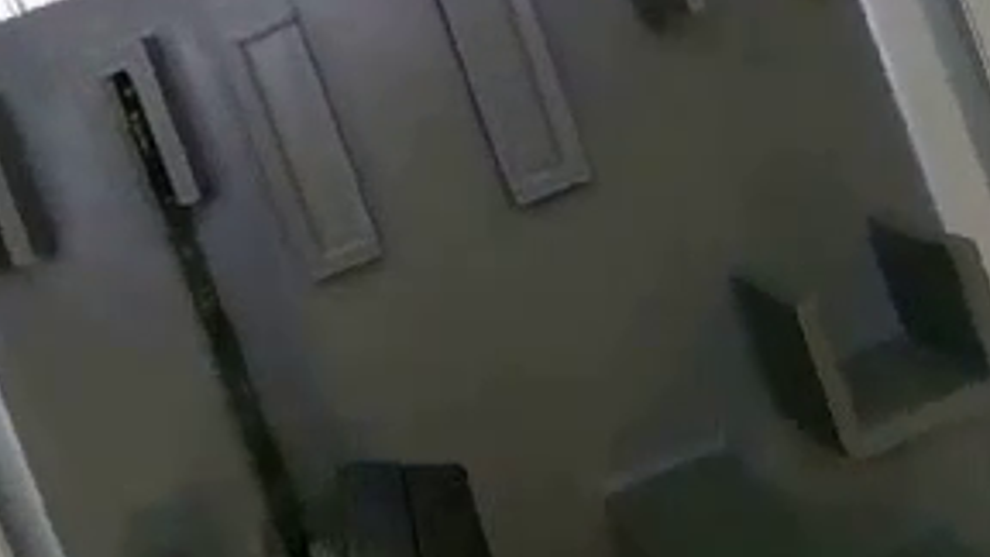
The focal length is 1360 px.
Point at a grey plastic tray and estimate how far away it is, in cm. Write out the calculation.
Pixel: (527, 132)
Edge pixels: (44, 485), (913, 169)
Size in the image = √((913 − 44)² + (485 − 169)²) = 925 px
Real size ≈ 20.4 cm
Distance = focal length × real size / size in the image = 1360 × 20.4 / 925 = 30.0 cm
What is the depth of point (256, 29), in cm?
28.5
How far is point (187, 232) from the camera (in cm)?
29.6
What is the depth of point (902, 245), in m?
0.282
